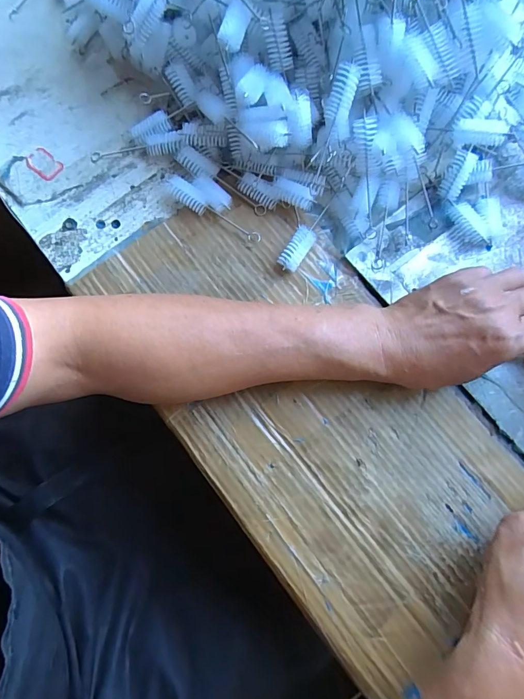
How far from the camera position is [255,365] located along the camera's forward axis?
311 millimetres

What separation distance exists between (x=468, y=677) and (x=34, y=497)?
36.5 centimetres

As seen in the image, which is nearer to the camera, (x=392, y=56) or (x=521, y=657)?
(x=521, y=657)

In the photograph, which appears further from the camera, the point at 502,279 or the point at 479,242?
the point at 479,242

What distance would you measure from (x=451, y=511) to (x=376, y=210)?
26.6 cm

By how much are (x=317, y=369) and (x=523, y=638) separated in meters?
0.20

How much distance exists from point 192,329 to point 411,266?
0.691 feet

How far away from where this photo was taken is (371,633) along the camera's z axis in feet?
1.08

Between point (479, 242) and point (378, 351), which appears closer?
point (378, 351)

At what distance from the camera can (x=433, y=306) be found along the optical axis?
319 mm

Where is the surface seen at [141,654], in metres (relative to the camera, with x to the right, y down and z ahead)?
(-0.112, 0.278, 0.394)

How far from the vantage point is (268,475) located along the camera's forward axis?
1.134 ft

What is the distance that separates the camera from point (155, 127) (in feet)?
1.24

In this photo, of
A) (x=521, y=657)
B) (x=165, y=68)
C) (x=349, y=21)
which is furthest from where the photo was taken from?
(x=165, y=68)

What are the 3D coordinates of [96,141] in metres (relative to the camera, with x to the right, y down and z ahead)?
(-0.168, -0.211, 0.395)

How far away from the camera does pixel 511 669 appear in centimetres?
25.0

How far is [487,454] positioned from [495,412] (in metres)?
0.04

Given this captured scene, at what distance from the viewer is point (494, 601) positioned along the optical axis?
0.27m

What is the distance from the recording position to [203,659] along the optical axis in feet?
1.32

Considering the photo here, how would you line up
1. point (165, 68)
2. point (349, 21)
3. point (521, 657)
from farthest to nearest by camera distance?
point (165, 68) > point (349, 21) > point (521, 657)

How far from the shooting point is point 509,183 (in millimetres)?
394

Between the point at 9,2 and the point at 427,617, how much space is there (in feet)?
2.35

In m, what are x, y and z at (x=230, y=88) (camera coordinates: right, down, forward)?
(-0.028, -0.227, 0.340)
